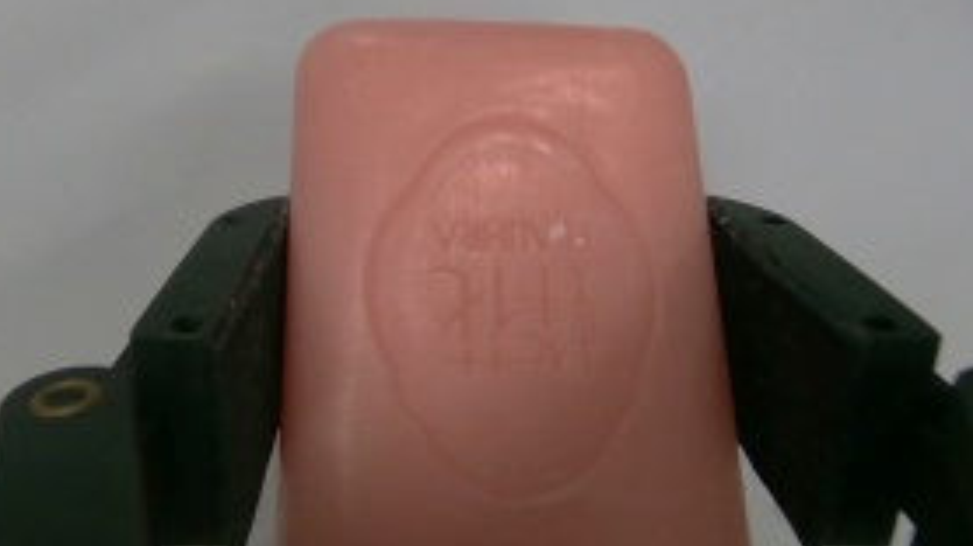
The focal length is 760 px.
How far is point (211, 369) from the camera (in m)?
0.065
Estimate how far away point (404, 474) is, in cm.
7.0
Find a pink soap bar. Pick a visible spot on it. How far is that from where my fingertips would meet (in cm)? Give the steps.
Where the fingertips would meet: at (478, 260), depth ≈ 11.4 cm
Pink soap bar: at (512, 491), depth ≈ 7.0 cm
Ahead = object depth − fingertip depth = 7.0 − 11.4 = -4.4 cm
Right of the fingertips ≈ 0.0 cm
Down from the fingertips ≈ 1.9 cm
Straight-line distance = √(ahead² + right² + down²) = √((-4.4)² + 0.0² + 1.9²) = 4.8 cm
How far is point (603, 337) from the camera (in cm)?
7.5
